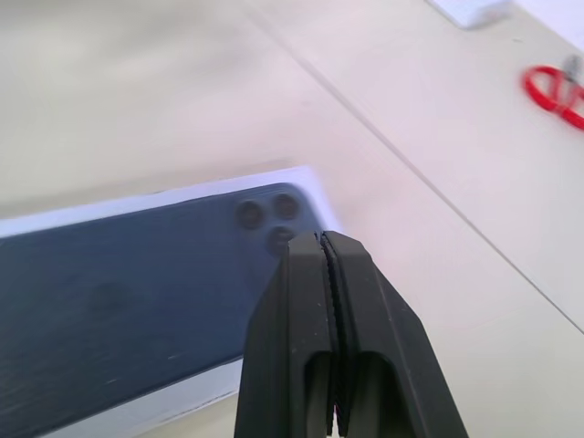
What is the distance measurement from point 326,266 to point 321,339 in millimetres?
20

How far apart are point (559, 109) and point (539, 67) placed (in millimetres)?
61

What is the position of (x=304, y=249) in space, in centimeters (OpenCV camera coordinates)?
(0.4, 0.7, 8.0)

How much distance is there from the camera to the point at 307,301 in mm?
65

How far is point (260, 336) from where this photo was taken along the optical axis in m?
0.064

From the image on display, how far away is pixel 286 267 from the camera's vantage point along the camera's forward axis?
0.245ft

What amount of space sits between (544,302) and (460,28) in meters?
0.312

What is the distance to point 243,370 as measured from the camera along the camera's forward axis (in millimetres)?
62

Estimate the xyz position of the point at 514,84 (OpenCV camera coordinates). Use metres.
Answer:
(0.238, -0.141, 0.372)

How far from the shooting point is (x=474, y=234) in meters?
0.252

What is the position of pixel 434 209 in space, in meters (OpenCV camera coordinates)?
(0.104, -0.007, 0.252)

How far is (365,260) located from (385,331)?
0.058 feet

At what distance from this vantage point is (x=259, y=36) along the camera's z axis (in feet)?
0.956

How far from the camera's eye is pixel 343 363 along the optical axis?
0.061 meters

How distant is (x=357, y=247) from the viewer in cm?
8.1

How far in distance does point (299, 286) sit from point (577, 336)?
0.256 meters

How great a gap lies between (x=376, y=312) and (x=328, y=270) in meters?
0.015

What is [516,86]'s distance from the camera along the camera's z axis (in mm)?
371
